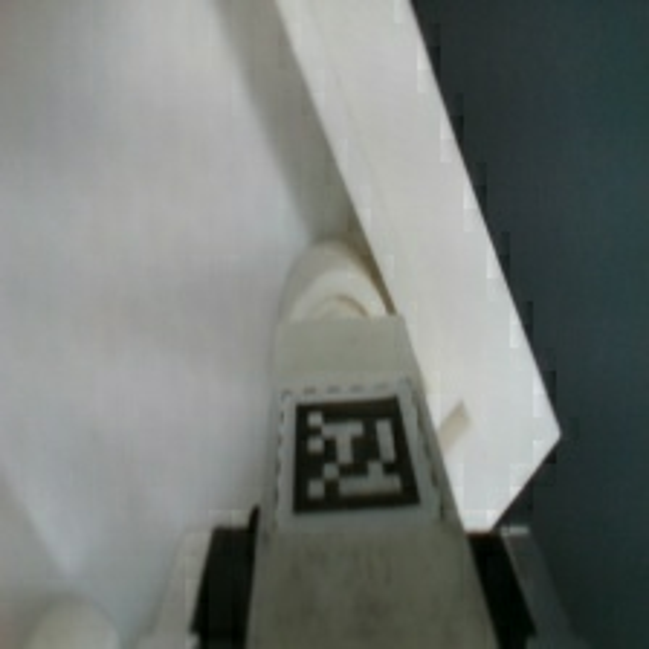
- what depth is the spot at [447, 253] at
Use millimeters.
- 123 millimeters.
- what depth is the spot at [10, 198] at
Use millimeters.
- 140 millimeters.
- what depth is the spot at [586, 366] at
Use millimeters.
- 163 millimeters.
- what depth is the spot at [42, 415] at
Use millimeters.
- 150 millimeters.
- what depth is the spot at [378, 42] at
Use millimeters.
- 114 millimeters.
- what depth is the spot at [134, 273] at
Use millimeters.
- 146 millimeters.
